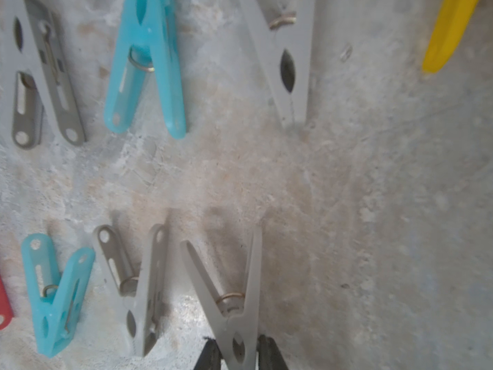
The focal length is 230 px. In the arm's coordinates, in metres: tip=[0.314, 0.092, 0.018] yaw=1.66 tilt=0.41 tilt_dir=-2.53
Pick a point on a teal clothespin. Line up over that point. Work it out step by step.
Teal clothespin: at (147, 50)
Spot straight below the gripper: (241, 346)
Error right in the image ≈ -0.035 m
Error up in the image ≈ 0.107 m
Image right, in the arm's axes = (cos(yaw), sin(yaw)) = (cos(1.66), sin(1.66)) = (-0.089, 0.996)
Image up, in the arm's axes = (-sin(yaw), cos(yaw)) = (-0.996, -0.089)
Move = error right · image right + error up · image up = -0.035 · (-0.089, 0.996) + 0.107 · (-0.996, -0.089) = (-0.103, -0.044) m
New position = tip + move = (0.314, 0.092) + (-0.103, -0.044) = (0.211, 0.048) m
Distance to move = √((-0.103)² + (-0.044)²) = 0.112 m
Lined up before the move (within 0.02 m)? 0.112 ≥ 0.02, so no
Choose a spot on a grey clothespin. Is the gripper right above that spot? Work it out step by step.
Grey clothespin: at (135, 292)
Spot straight below the gripper: (241, 346)
Error right in the image ≈ -0.048 m
Error up in the image ≈ 0.016 m
Image right, in the arm's axes = (cos(yaw), sin(yaw)) = (cos(1.66), sin(1.66)) = (-0.089, 0.996)
Image up, in the arm's axes = (-sin(yaw), cos(yaw)) = (-0.996, -0.089)
Move = error right · image right + error up · image up = -0.048 · (-0.089, 0.996) + 0.016 · (-0.996, -0.089) = (-0.012, -0.049) m
New position = tip + move = (0.314, 0.092) + (-0.012, -0.049) = (0.302, 0.043) m
Distance to move = √((-0.012)² + (-0.049)²) = 0.050 m
Lined up (within 0.02 m)? 0.050 ≥ 0.02, so no
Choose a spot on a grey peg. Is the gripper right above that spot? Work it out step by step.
Grey peg: at (36, 78)
Spot straight below the gripper: (241, 346)
Error right in the image ≈ -0.082 m
Error up in the image ≈ 0.100 m
Image right, in the arm's axes = (cos(yaw), sin(yaw)) = (cos(1.66), sin(1.66)) = (-0.089, 0.996)
Image up, in the arm's axes = (-sin(yaw), cos(yaw)) = (-0.996, -0.089)
Move = error right · image right + error up · image up = -0.082 · (-0.089, 0.996) + 0.100 · (-0.996, -0.089) = (-0.092, -0.091) m
New position = tip + move = (0.314, 0.092) + (-0.092, -0.091) = (0.222, 0.001) m
Distance to move = √((-0.092)² + (-0.091)²) = 0.129 m
Lined up (within 0.02 m)? 0.129 ≥ 0.02, so no
